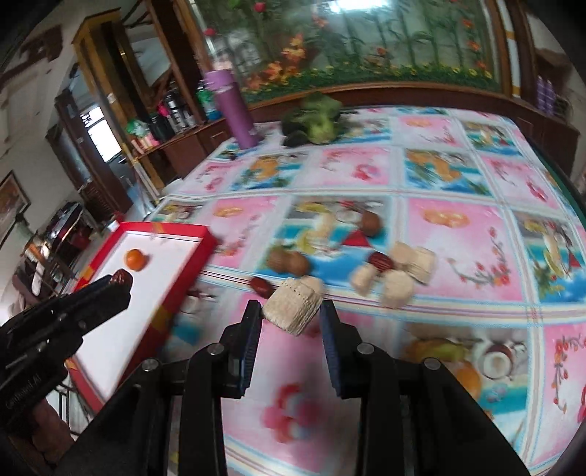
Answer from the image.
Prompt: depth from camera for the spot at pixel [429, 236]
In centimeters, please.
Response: 19.1 cm

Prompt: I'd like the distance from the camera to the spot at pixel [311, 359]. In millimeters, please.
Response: 151 mm

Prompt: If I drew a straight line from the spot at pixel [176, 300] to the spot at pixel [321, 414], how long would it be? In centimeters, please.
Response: 18.1 cm

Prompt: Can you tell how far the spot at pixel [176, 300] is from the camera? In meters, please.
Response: 0.216 m

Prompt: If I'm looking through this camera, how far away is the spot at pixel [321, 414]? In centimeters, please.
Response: 12.0 cm

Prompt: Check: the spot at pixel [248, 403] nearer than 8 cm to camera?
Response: no

